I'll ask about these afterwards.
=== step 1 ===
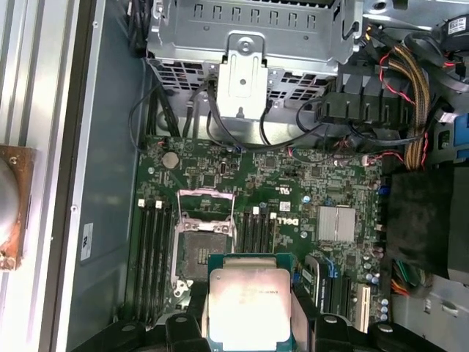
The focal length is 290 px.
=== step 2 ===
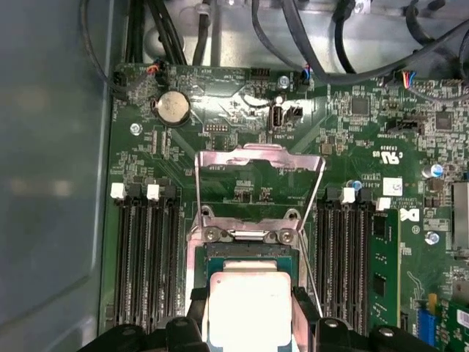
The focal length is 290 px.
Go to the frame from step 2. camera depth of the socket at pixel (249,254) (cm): 16
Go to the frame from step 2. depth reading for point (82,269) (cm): 16
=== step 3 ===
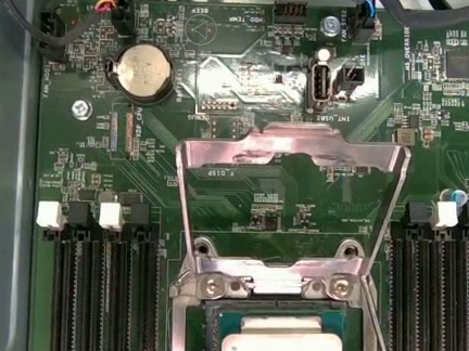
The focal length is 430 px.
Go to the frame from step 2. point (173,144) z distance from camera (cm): 19
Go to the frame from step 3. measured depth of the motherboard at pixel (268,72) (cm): 17
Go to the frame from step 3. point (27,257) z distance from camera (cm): 16
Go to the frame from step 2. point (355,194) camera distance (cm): 18
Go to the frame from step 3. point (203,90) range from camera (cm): 17
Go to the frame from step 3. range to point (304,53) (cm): 17
